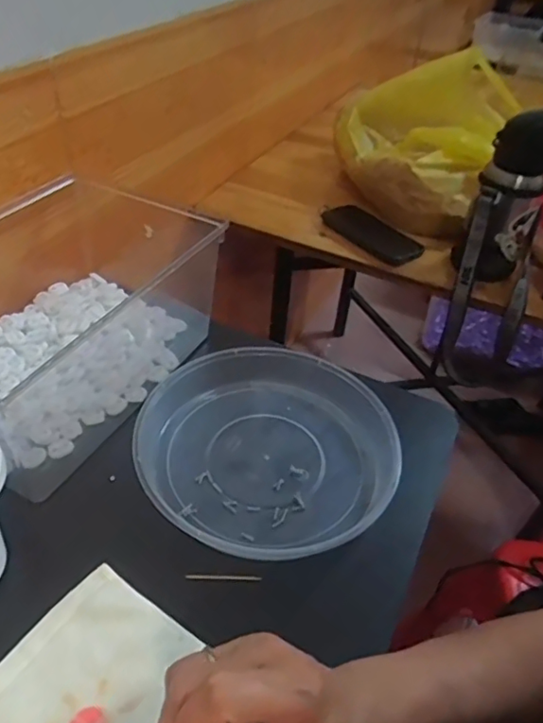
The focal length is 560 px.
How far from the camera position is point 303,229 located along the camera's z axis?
3.003ft

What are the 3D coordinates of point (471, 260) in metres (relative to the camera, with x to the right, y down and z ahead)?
(0.277, -0.140, 0.777)

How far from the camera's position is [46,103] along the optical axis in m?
0.601

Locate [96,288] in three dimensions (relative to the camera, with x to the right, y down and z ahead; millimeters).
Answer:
(-209, -87, 665)

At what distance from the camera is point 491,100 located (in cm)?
114.0

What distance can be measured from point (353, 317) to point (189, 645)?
151.5 cm

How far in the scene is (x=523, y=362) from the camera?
70.48 inches

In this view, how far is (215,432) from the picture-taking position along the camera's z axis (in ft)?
1.818

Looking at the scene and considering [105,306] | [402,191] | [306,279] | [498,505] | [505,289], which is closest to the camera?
[105,306]

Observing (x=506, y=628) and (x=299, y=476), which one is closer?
(x=506, y=628)

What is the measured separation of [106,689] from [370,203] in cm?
80.3

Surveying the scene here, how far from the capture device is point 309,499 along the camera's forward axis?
19.83 inches

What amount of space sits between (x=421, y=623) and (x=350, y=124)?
2.744 feet

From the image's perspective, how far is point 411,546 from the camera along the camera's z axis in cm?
52.6

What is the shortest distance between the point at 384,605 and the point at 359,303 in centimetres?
135.9

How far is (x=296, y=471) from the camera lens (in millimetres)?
520

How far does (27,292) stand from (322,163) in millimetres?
657

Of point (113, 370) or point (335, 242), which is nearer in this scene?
point (113, 370)

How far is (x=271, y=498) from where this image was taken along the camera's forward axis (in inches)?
19.64

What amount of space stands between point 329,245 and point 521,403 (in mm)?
1157

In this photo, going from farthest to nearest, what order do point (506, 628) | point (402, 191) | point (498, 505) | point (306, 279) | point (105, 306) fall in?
1. point (306, 279)
2. point (498, 505)
3. point (402, 191)
4. point (105, 306)
5. point (506, 628)

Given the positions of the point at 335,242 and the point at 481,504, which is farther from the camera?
the point at 481,504

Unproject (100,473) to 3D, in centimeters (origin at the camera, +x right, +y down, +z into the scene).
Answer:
(-15.4, 10.1, 50.3)
